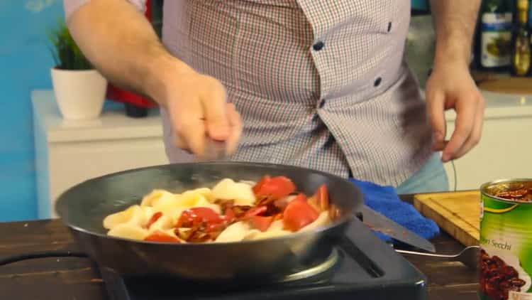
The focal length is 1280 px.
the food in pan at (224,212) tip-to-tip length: 0.22 meters.
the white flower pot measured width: 0.12 meters.
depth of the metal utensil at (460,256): 1.36 meters.
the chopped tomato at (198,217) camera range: 1.20 meters.
